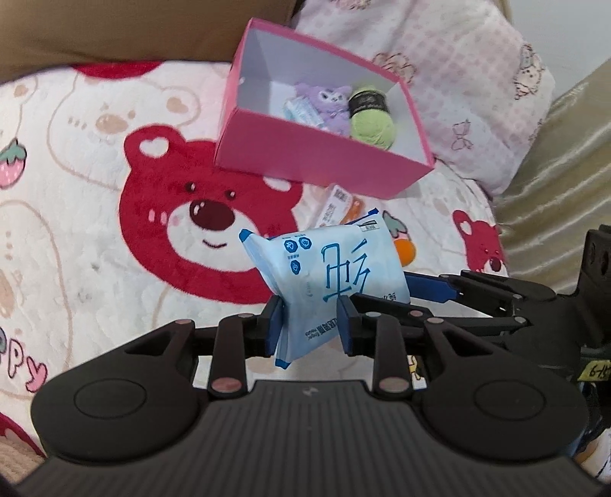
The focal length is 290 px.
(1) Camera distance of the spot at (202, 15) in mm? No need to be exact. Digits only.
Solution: 312
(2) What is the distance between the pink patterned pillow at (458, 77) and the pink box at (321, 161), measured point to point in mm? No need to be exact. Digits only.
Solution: 377
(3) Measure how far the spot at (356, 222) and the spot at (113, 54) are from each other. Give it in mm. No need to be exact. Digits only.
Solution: 444
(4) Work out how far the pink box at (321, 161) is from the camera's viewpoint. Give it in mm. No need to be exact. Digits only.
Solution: 345
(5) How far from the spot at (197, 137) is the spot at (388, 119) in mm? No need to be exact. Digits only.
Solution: 296
